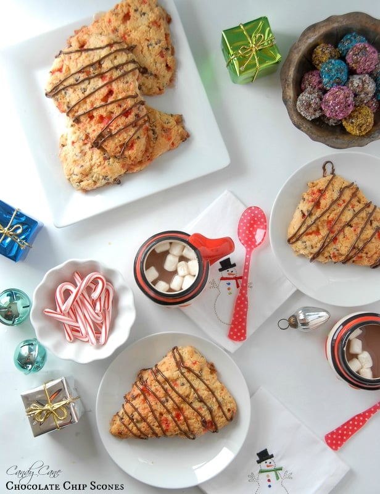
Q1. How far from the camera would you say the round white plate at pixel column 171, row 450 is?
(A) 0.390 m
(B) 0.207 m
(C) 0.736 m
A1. C

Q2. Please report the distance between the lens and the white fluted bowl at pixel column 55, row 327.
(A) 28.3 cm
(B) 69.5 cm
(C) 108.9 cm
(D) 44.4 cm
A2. B

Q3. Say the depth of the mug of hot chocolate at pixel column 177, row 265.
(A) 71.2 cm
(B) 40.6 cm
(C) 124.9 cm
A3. A

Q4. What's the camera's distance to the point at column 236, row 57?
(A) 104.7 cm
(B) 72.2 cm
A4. B

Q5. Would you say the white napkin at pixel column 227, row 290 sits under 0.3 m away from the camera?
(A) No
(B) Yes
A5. A

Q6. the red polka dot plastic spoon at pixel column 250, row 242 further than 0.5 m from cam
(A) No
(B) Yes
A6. B

